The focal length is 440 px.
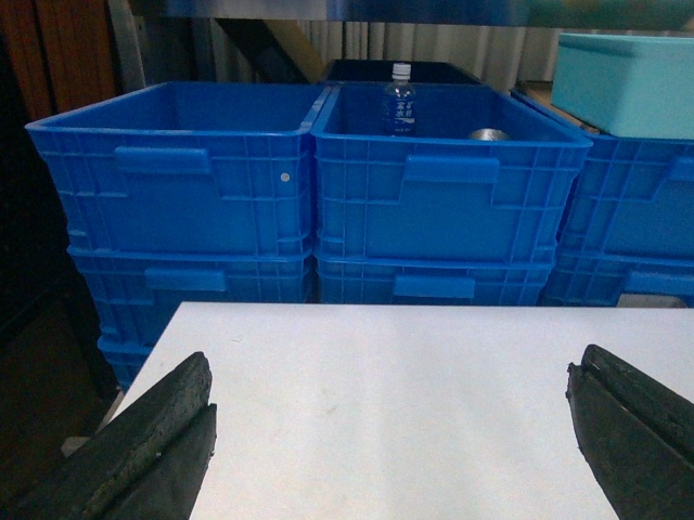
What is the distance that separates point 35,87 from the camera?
29.69 inches

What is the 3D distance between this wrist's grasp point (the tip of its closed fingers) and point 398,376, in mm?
374

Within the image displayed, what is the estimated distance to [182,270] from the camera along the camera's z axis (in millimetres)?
560

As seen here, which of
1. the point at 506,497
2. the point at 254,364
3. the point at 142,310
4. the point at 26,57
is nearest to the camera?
the point at 506,497

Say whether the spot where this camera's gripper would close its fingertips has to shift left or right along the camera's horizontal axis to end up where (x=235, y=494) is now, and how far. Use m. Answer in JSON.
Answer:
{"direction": "left", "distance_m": 0.103}

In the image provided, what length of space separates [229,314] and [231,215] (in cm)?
12.3

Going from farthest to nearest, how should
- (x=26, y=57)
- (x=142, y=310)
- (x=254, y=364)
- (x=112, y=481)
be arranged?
(x=26, y=57), (x=142, y=310), (x=254, y=364), (x=112, y=481)

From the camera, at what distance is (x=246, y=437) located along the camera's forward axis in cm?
39.0

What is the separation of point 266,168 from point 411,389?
0.947 ft

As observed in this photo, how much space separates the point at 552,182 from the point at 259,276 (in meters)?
0.374

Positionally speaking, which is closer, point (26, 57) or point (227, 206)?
point (227, 206)

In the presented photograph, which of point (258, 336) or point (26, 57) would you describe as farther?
point (26, 57)

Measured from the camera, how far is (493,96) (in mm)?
847

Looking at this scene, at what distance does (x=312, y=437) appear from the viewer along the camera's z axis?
39.2 cm

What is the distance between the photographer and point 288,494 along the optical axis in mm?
343

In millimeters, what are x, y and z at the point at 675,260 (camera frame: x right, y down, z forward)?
(432, -12, 591)

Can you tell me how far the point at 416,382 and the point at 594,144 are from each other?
0.358 m

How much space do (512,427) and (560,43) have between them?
557 mm

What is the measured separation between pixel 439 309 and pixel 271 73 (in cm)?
102.2

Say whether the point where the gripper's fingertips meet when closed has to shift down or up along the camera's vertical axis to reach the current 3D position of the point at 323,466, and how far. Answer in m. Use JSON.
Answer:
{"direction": "down", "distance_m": 0.143}

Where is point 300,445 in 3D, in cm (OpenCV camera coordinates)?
(-4.8, 15.5, 38.3)

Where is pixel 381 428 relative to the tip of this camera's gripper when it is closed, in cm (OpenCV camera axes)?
(1.4, 12.4, 30.2)

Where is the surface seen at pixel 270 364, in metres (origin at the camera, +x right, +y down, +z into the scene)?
(-0.092, 0.102, 0.471)

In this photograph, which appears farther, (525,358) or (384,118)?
(384,118)

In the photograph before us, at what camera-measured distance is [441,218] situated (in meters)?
0.531

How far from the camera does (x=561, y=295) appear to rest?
631 mm

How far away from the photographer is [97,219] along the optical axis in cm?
52.9
